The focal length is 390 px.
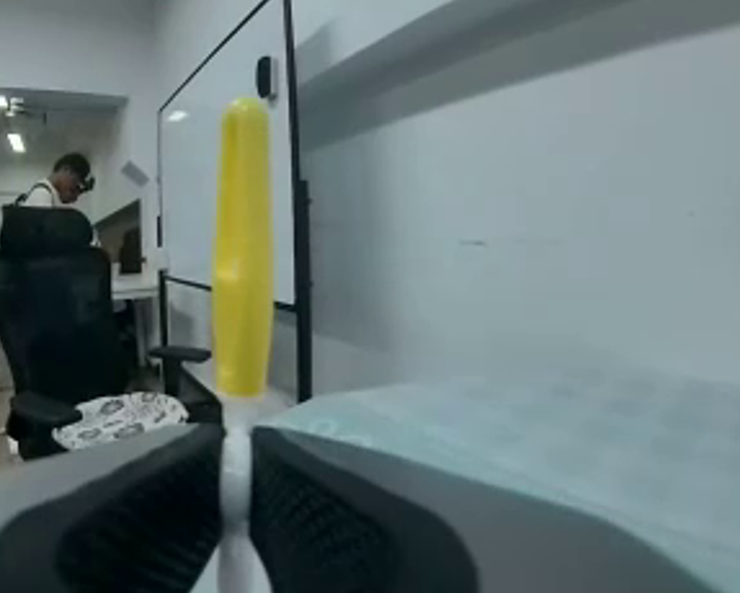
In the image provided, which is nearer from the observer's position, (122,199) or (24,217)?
(24,217)

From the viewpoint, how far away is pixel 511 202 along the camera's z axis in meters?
0.888

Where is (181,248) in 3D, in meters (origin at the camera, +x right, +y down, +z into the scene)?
(-0.844, -0.205, 1.612)

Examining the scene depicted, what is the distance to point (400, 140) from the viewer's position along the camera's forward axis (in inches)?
42.27

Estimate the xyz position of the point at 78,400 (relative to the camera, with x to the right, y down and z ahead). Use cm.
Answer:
(-98.1, 41.3, 110.5)

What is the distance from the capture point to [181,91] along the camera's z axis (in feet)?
4.849

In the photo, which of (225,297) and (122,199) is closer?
(225,297)

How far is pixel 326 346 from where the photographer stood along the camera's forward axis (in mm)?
1429

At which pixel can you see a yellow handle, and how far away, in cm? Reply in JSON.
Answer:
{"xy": [241, 243], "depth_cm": 9.5}

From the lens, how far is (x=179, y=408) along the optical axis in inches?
45.90

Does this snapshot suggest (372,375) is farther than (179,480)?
Yes

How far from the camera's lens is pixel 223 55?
3.786 feet

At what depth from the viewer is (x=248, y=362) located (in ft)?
0.339

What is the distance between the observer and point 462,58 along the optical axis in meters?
0.892

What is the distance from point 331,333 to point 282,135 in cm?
72.0

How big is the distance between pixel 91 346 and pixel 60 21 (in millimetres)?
2619

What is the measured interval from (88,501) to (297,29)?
1.375 m

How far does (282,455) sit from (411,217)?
3.406 feet
